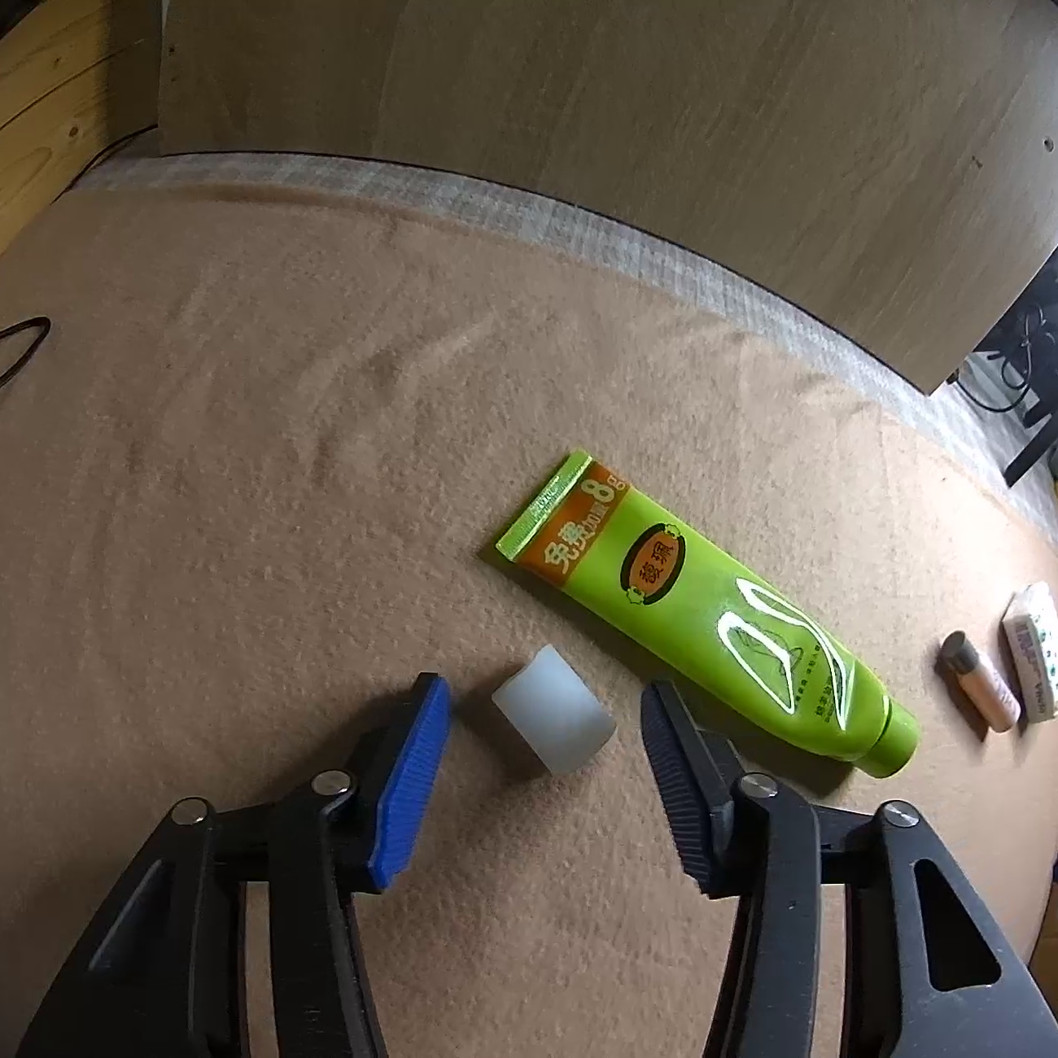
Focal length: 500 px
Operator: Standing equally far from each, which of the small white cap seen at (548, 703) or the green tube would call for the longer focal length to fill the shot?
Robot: the small white cap
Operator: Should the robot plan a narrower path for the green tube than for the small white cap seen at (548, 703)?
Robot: no
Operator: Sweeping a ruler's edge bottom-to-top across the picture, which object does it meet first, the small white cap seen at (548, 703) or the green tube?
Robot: the small white cap
